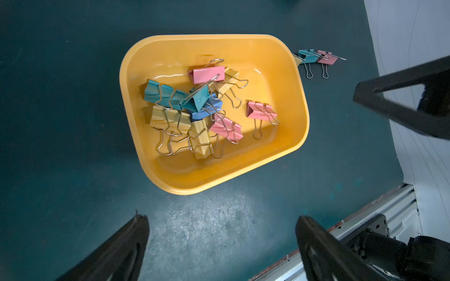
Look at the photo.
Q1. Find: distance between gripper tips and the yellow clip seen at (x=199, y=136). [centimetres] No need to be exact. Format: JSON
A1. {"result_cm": 14}

